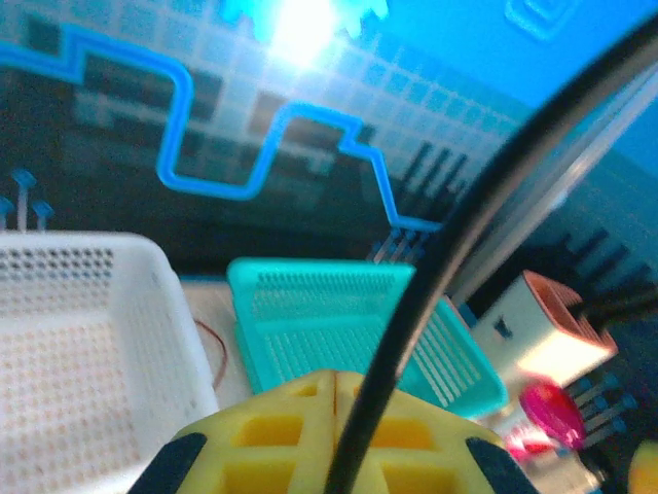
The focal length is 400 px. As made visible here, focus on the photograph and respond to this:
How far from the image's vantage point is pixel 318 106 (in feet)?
1.624

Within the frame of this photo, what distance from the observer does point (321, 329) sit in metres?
0.625

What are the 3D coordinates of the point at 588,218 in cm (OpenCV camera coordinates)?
(46.3, -4.9, 70.7)

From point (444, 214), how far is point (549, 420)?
0.364m

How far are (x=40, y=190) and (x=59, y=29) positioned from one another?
0.178m

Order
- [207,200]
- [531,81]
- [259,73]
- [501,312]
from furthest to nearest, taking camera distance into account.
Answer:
1. [501,312]
2. [531,81]
3. [207,200]
4. [259,73]

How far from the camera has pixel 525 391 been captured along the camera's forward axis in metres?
0.578

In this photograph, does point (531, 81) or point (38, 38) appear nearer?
point (38, 38)

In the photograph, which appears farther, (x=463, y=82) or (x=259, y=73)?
(x=463, y=82)

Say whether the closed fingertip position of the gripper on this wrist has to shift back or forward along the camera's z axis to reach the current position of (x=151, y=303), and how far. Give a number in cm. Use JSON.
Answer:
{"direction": "forward", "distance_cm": 34.5}

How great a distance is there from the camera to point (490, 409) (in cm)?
51.2

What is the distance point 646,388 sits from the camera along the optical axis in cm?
61.6

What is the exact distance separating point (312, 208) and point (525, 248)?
0.468m

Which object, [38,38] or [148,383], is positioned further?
[148,383]

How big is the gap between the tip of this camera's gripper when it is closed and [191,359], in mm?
320

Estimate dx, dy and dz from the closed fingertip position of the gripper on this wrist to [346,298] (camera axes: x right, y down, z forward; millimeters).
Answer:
(28, 51, 558)

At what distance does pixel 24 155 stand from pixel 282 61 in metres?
0.288

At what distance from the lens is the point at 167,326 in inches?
16.17

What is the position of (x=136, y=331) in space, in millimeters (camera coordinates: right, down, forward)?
(-217, 96, 447)

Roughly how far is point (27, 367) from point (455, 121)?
0.609 metres

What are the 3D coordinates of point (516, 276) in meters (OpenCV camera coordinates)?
(0.382, 0.061, 0.811)

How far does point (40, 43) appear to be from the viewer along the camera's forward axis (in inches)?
13.92

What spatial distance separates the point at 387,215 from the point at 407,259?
14.9 centimetres

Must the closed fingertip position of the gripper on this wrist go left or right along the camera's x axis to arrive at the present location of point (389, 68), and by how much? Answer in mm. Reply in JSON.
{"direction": "right", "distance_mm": 73}

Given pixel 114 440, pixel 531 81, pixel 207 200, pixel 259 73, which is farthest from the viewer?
pixel 531 81

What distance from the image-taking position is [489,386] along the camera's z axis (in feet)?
1.827

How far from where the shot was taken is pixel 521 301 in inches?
24.24
